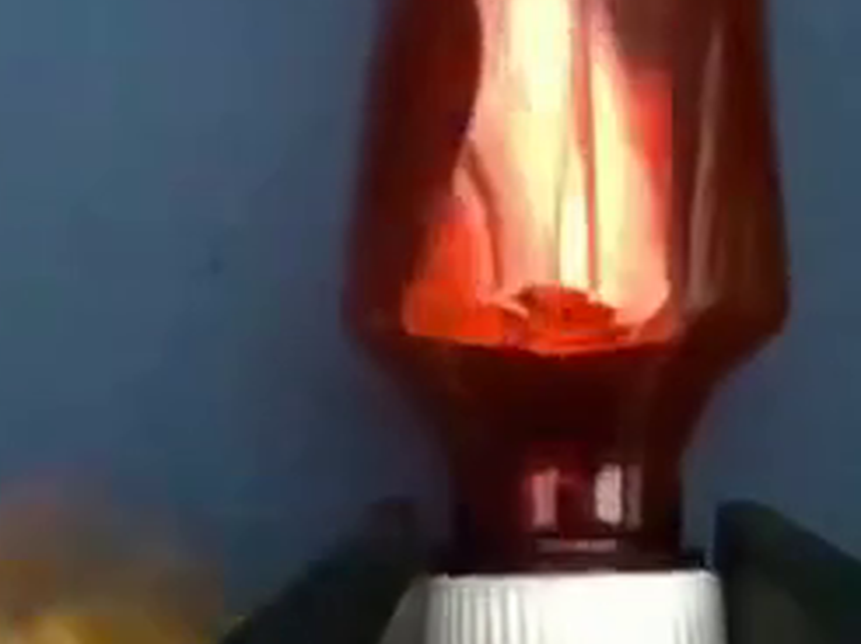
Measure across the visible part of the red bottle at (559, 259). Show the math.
True span ≈ 3.8 cm
Opposite edges: (351, 259), (785, 259)
Span in the image = 785 − 351 = 434 px
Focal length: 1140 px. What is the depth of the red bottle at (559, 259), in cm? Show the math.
Distance = focal length × true span ÷ span in the image = 1140 × 3.8 ÷ 434 = 10.0 cm
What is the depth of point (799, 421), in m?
0.129
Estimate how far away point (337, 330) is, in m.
0.131
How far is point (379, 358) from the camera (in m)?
0.101
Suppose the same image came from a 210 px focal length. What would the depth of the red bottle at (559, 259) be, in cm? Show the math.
Distance = focal length × true span ÷ span in the image = 210 × 3.8 ÷ 434 = 1.8 cm
